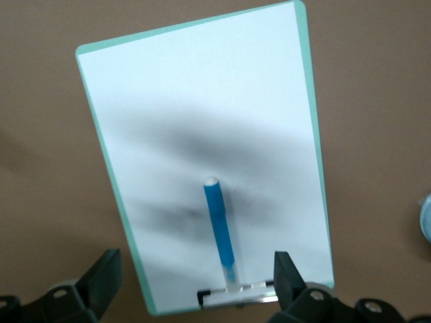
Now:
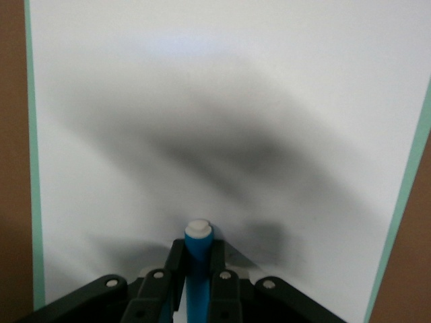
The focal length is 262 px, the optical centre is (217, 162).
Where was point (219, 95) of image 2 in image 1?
[198, 105]
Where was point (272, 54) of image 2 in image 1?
[218, 75]
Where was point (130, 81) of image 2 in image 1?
[150, 113]
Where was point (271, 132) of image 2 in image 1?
[232, 115]
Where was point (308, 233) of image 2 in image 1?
[272, 163]
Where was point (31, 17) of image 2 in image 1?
[90, 98]
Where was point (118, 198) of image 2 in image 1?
[163, 179]
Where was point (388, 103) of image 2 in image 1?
[287, 79]
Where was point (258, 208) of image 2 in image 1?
[240, 158]
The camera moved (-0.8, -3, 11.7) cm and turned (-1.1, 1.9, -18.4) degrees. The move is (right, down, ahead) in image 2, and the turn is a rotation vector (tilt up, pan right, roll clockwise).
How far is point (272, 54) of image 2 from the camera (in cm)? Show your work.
In image 1: (218, 75)
Lens distortion: small
Corrected for the turn = (218, 75) rotated by (1.1, -1.9, 18.4) degrees = (238, 73)
Disparity in x = 238 - 272 = -34 px
Pixels from centre = 238 - 217 = 21 px
Depth = (focal length × move right - pixels from centre × move ahead) / disparity = (262 × (-0.8) - 21 × 11.7) / (-34) = (-209.6 - 245.7) / (-34) = -455.3 / (-34) = 13.4 cm
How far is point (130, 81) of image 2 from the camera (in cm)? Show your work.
In image 1: (150, 113)
Lens distortion: small
Corrected for the turn = (150, 113) rotated by (1.1, -1.9, 18.4) degrees = (161, 87)
Disparity in x = 161 - 130 = 31 px
Pixels from centre = 161 - 217 = -56 px
Depth = (focal length × move right - pixels from centre × move ahead) / disparity = (262 × (-0.8) - (-56) × 11.7) / 31 = (-209.6 - (-655.2)) / 31 = 445.6 / 31 = 14.4 cm
